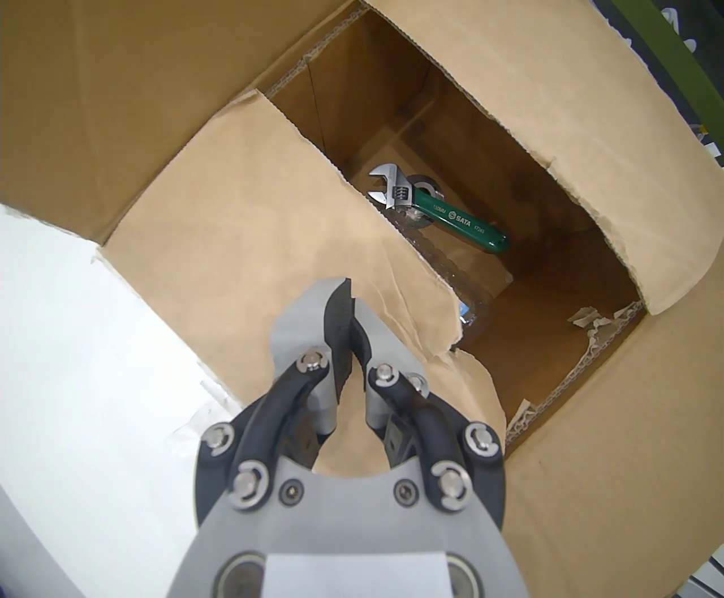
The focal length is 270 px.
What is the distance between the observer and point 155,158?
0.431 ft

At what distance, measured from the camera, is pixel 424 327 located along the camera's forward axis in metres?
0.128

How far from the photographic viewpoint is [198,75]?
0.122m

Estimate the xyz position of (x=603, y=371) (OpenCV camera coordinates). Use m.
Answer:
(0.133, 0.037, 0.136)

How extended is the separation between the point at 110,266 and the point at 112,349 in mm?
235

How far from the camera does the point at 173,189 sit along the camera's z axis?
13.6 centimetres

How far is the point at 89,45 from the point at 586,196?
24.1 cm

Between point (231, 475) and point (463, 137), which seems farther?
point (463, 137)

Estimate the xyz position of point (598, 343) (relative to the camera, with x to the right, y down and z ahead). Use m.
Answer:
(0.139, 0.024, 0.146)

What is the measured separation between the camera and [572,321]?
0.174 metres

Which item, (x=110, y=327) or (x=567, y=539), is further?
(x=110, y=327)

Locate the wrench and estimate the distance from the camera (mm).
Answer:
(439,213), 274 mm

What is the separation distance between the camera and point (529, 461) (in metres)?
0.141

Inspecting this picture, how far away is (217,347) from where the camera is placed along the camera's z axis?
0.133 m

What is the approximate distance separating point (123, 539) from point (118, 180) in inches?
17.44

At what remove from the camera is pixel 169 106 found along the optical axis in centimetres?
12.3

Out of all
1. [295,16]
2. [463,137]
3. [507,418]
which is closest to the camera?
[295,16]

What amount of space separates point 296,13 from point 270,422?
183mm
